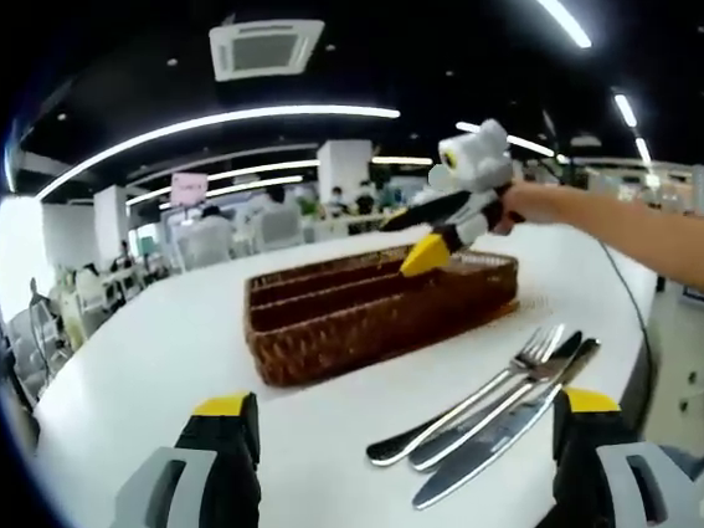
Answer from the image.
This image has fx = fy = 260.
How far does the fork seen at (469,394) lie from the point of view of this shot?
160 mm
For this image, determine the depth of the knife seen at (493,440).
112 mm
Judging by depth only, is pixel (458,328) nearer to the viewer than pixel (284,143)? Answer yes or no.
Yes
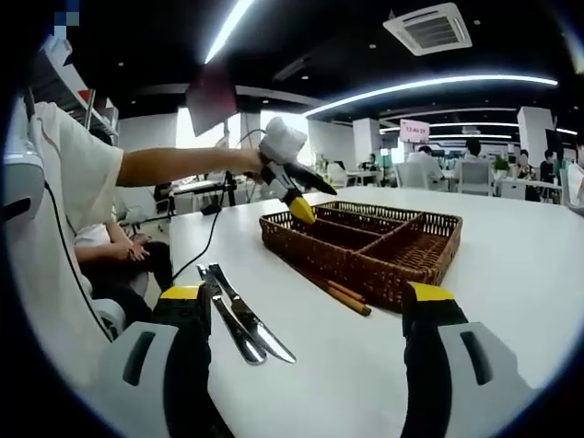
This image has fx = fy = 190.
How far does pixel (156,211) lie from the point of view of this shot?
3307 mm
For this image, determine the depth of the knives seen at (246,319).
183 mm
Judging by depth only, is pixel (442,287) nearer to the viewer than pixel (253,210)? Answer yes or no.
Yes
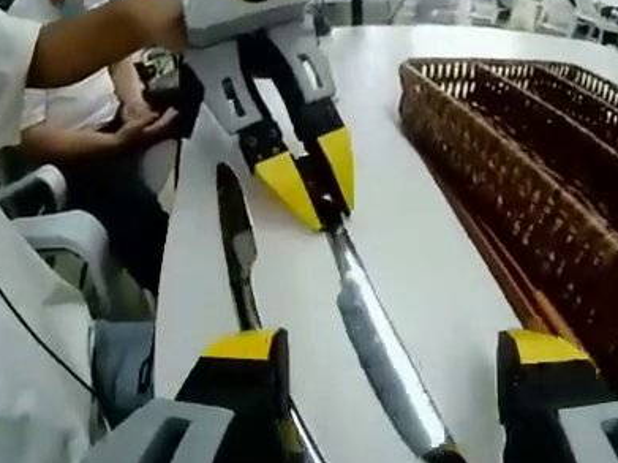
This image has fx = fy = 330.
How far does the knife seen at (384,342) lie from the point of view of this shot?
137 mm
For this image, determine the depth of the brown wicker cutlery basket seen at (606,201).
153 mm
Judging by depth only, is pixel (448,410) nearer to the viewer than pixel (430,52)? Answer yes or no.
Yes
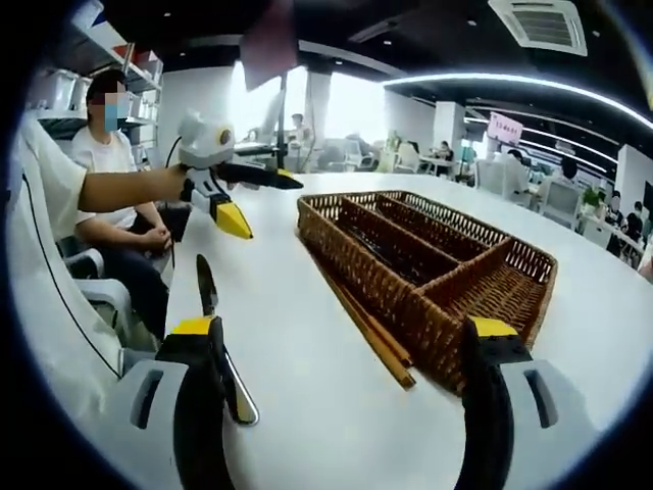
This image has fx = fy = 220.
How far does pixel (389,361) lie from the point of view of this shot?
135 mm
For this image, determine the depth of the knife seen at (206,289).
192 mm
Judging by depth only, is pixel (394,141) nearer to the viewer than the brown wicker cutlery tray seen at (448,326)? Answer yes or no.
No
